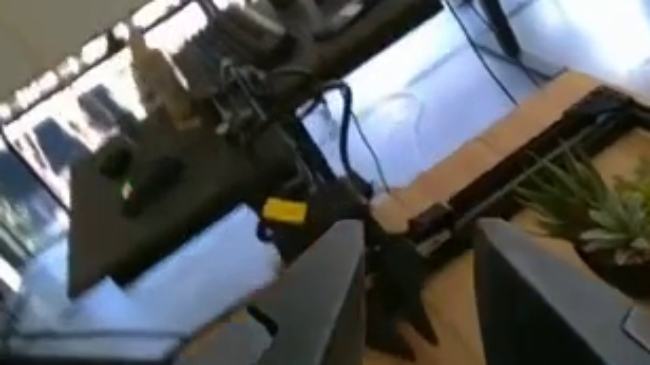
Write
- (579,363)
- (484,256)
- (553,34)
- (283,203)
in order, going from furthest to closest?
(553,34) > (283,203) > (484,256) > (579,363)

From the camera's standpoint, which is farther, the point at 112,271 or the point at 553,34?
the point at 553,34

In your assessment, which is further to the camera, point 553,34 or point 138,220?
point 553,34

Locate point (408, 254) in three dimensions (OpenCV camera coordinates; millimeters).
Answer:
(67, 56, 548)

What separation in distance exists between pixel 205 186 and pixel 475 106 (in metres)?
1.942

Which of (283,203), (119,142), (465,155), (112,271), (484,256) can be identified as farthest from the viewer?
(119,142)

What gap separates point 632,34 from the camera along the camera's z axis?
267.3 centimetres

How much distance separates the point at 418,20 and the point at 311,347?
1076 millimetres

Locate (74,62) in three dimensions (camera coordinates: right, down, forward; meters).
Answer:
(-1.218, -0.592, 3.366)

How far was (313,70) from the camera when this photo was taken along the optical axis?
3.504 feet

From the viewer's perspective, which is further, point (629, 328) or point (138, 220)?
point (138, 220)

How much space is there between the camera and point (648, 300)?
0.582 meters

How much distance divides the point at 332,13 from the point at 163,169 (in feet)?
1.300

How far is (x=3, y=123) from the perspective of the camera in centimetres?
346.5

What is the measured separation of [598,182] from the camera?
58.4cm

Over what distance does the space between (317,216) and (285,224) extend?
0.028 m

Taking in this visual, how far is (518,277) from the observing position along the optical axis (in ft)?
0.275

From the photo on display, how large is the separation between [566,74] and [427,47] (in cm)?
273.8

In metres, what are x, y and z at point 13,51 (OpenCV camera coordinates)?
(-1.471, -0.623, 3.267)

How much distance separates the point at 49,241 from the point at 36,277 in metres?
0.278

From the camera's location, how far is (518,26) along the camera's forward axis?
10.753ft

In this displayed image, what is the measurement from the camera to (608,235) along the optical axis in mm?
542

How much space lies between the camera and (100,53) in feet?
11.096
